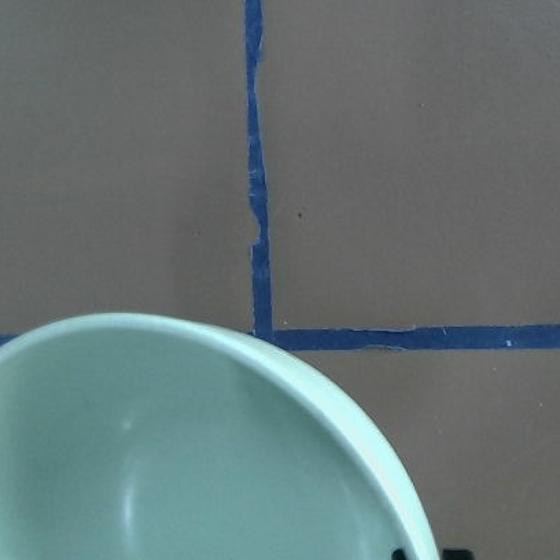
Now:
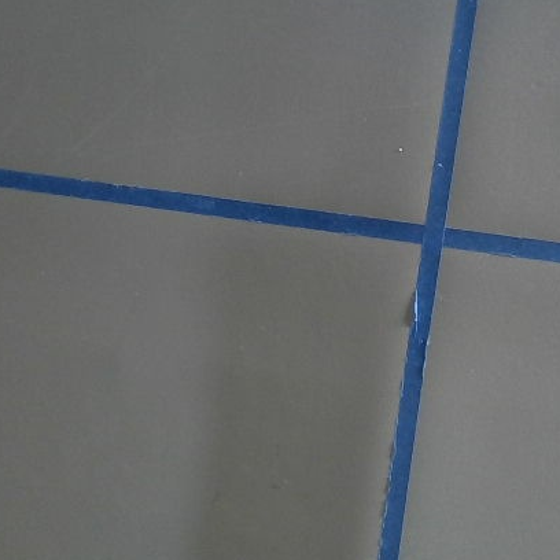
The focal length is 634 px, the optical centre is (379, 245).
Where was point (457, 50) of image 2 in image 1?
out of view
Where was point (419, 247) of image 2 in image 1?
out of view
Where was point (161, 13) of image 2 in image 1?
out of view
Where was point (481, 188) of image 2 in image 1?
out of view
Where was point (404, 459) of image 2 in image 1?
out of view
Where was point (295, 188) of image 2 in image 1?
out of view
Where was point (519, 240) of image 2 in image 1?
out of view
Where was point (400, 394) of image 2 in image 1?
out of view
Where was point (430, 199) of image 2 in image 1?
out of view
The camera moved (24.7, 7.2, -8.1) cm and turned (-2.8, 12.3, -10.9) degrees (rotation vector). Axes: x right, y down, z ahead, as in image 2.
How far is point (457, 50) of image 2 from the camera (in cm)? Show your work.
Same point in image 1: out of view, so can't triangulate
Depth ≈ 32.2 cm
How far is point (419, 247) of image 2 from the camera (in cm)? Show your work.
Same point in image 1: out of view, so can't triangulate
Depth ≈ 32.2 cm
